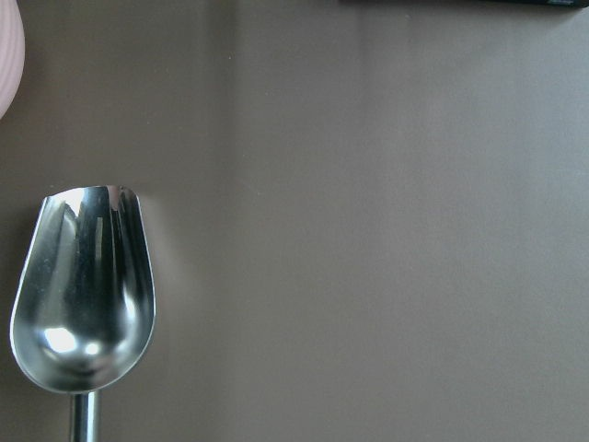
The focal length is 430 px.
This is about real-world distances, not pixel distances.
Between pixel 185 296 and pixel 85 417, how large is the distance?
0.100 meters

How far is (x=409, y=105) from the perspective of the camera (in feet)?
1.107

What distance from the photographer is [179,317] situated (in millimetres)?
322

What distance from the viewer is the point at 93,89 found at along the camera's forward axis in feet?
1.089

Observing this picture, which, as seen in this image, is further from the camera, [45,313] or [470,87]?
[470,87]

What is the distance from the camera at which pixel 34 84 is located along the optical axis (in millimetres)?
331

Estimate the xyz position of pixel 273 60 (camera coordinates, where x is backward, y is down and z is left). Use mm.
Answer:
(-337, -126, 17)

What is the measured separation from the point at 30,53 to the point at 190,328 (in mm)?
248

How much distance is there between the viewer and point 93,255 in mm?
307

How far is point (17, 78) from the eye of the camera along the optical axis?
0.293 metres

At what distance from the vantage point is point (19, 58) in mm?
287

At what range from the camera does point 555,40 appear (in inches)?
13.52

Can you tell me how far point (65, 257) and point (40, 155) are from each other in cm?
8.7

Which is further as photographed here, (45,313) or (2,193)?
(2,193)

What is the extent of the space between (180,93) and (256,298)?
17.0cm

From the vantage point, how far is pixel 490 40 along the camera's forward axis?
13.48 inches

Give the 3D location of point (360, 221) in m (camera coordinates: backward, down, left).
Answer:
(-0.331, 0.001, -0.050)

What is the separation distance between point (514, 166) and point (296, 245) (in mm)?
183

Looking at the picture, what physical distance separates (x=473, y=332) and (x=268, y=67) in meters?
0.261

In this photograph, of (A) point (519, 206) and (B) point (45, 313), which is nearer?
(B) point (45, 313)

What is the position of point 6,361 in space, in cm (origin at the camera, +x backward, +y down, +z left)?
(-30.9, 10.3, 21.1)
